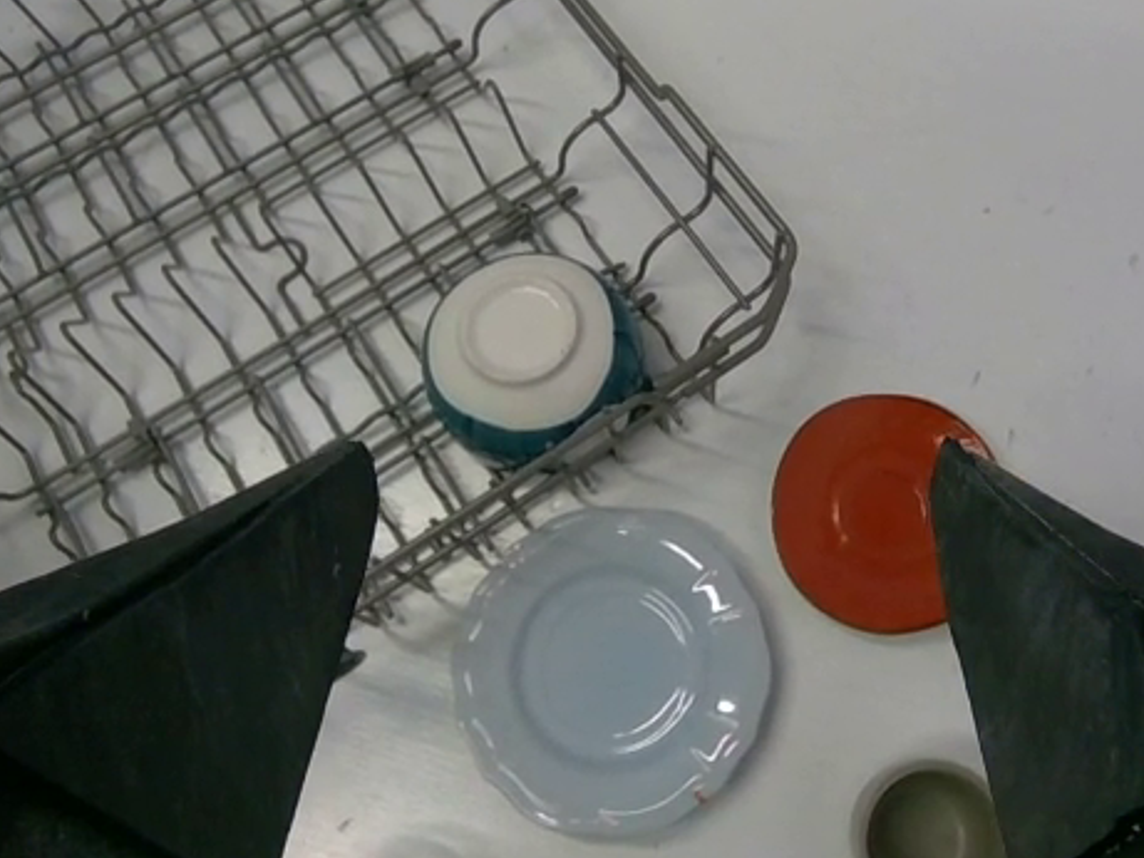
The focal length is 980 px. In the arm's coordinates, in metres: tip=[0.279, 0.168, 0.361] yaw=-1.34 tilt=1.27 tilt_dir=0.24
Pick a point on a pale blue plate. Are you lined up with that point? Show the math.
Pale blue plate: at (609, 658)
Going straight down, the gripper lands at: (706, 665)
Offset right in the picture: about -0.046 m
Offset up in the picture: about 0.004 m
Picture right, in the arm's axes = (cos(yaw), sin(yaw)) = (cos(-1.34), sin(-1.34)) = (0.229, -0.973)
Picture up, in the arm's axes = (-sin(yaw), cos(yaw)) = (0.973, 0.229)
Move = offset right * picture right + offset up * picture up = -0.046 * (0.229, -0.973) + 0.004 * (0.973, 0.229) = (-0.007, 0.046) m
Target = tip + move = (0.279, 0.168) + (-0.007, 0.046) = (0.272, 0.214) m
Distance to move = sqrt((-0.007)^2 + 0.046^2) = 0.047 m
Lined up (within 0.02 m)? 0.047 >= 0.02, so no
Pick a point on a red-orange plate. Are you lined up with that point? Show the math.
Red-orange plate: at (852, 526)
Going straight down, the gripper lands at: (706, 665)
Offset right in the picture: about 0.074 m
Offset up in the picture: about 0.068 m
Picture right, in the arm's axes = (cos(yaw), sin(yaw)) = (cos(-1.34), sin(-1.34)) = (0.229, -0.973)
Picture up, in the arm's axes = (-sin(yaw), cos(yaw)) = (0.973, 0.229)
Move = offset right * picture right + offset up * picture up = 0.074 * (0.229, -0.973) + 0.068 * (0.973, 0.229) = (0.083, -0.056) m
Target = tip + move = (0.279, 0.168) + (0.083, -0.056) = (0.362, 0.112) m
Distance to move = sqrt(0.083^2 + (-0.056)^2) = 0.100 m
Lined up (within 0.02 m)? 0.100 >= 0.02, so no
